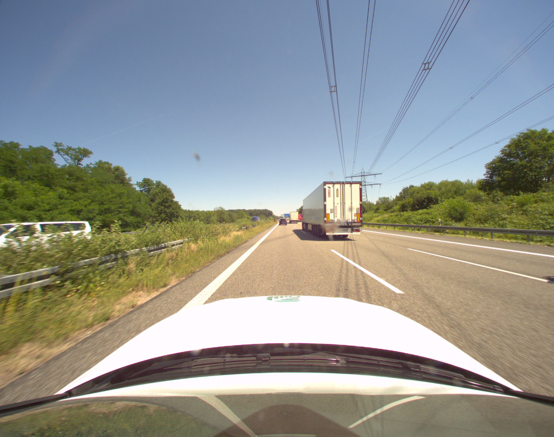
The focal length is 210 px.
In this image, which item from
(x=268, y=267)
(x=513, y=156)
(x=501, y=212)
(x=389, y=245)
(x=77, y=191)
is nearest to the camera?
(x=268, y=267)

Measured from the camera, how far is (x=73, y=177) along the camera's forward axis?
37.0 meters

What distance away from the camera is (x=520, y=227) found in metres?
14.4

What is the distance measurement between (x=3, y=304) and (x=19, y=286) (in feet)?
0.89

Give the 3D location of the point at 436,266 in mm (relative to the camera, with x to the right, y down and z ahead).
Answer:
(4860, 1508, 6466)

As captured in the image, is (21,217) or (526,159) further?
(526,159)

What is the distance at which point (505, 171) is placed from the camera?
37604 millimetres

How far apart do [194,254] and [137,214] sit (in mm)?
46985

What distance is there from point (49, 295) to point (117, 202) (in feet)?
142

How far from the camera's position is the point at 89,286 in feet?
13.4

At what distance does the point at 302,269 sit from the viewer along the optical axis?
20.6 feet

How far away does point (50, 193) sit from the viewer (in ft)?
98.7

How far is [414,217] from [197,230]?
27.4 meters

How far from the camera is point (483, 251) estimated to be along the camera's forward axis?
900 centimetres

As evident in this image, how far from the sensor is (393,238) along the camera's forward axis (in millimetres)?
15142

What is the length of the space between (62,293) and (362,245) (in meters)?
11.3

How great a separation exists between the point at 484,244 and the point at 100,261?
16.2m

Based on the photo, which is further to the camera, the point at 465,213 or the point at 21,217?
the point at 21,217

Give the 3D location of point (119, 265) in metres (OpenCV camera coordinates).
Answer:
(-3.70, 1.10, 4.75)

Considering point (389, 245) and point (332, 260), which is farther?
point (389, 245)

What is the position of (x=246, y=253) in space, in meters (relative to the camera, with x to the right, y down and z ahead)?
(-1.60, 1.64, 9.52)

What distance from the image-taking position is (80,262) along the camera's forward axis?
4.07m

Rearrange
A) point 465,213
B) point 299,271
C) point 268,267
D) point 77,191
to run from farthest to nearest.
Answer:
point 77,191
point 465,213
point 268,267
point 299,271
